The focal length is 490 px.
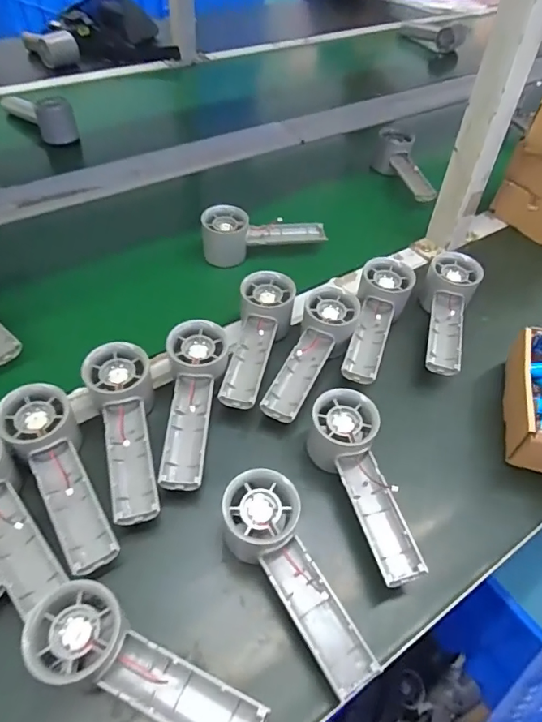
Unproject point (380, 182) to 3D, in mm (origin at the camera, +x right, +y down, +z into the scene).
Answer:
(182, -298, 822)

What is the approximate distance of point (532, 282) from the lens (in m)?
0.620

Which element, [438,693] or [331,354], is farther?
[438,693]

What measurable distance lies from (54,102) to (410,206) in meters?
0.581

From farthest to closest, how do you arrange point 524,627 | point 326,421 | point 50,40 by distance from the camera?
point 50,40
point 524,627
point 326,421

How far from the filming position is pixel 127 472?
409 millimetres

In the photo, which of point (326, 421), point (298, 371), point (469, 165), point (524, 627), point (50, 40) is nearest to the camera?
point (326, 421)

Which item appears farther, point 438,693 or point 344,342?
point 438,693

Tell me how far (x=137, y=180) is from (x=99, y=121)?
23.8 centimetres

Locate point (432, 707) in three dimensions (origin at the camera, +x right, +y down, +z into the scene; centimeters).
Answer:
(26.3, 56.6, 80.6)

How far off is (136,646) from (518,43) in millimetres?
618

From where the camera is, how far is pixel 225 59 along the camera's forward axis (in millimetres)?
1025

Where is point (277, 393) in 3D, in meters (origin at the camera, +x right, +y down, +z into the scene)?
(0.006, 0.030, 0.469)

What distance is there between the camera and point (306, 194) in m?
0.831

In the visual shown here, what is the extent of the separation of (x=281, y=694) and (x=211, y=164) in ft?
2.306

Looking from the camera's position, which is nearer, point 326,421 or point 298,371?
point 326,421

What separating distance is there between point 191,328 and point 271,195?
43.2 centimetres

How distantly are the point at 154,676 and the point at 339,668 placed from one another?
123mm

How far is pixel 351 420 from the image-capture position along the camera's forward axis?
16.97 inches

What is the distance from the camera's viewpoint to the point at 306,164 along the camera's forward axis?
82.6 cm

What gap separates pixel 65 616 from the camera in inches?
12.58

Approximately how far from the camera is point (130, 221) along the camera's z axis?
2.396ft

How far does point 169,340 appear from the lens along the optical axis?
0.462 m
